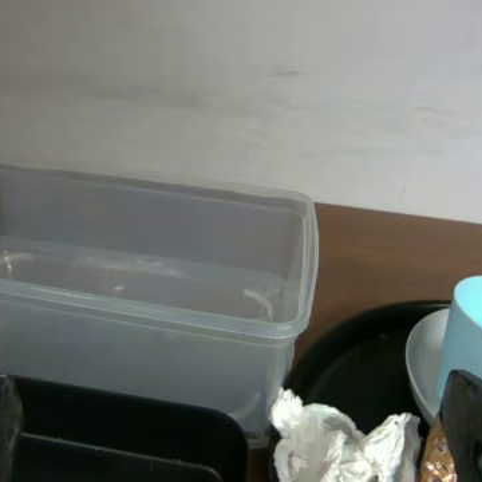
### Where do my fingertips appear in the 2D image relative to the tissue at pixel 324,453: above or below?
above

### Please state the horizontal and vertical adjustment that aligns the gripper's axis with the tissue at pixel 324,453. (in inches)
right 1.9 in, down 5.0 in

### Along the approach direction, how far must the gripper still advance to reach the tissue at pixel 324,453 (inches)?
3.3 in

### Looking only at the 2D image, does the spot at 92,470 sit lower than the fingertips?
yes

